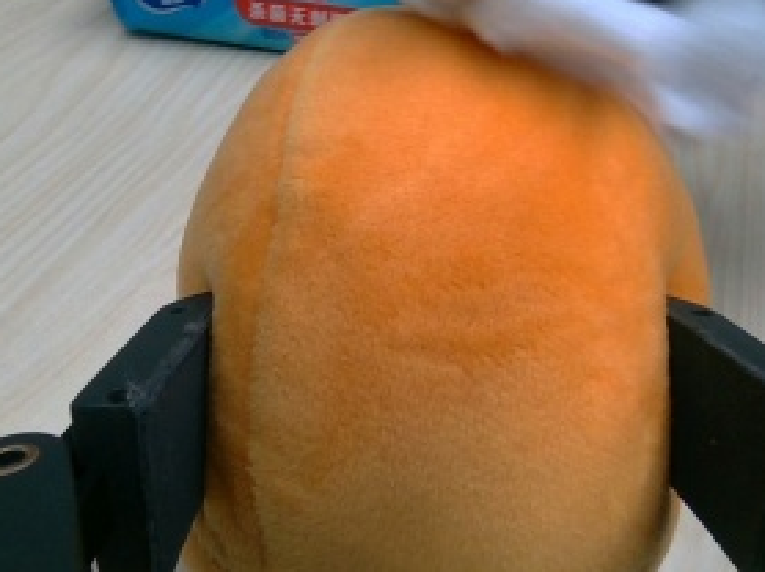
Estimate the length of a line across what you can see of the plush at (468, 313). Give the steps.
Actual size ≈ 5.8 cm
Edge pixels: (216, 313), (664, 313)
Apparent size = 664 − 216 = 448 px
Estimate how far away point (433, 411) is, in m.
0.07
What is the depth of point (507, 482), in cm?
6.5
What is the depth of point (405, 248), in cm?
6.8
